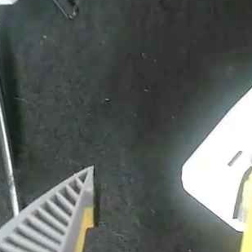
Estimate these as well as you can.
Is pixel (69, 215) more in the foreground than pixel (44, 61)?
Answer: yep
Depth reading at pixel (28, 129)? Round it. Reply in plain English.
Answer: It's roughly 15 cm from the lens.
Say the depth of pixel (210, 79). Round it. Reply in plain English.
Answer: About 14 cm.
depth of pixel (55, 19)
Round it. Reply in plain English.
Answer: I'd estimate 14 cm.
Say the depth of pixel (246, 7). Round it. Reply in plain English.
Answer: Somewhere near 13 cm.
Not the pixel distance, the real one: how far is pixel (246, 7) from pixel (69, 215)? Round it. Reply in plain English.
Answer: That's roughly 9 cm.
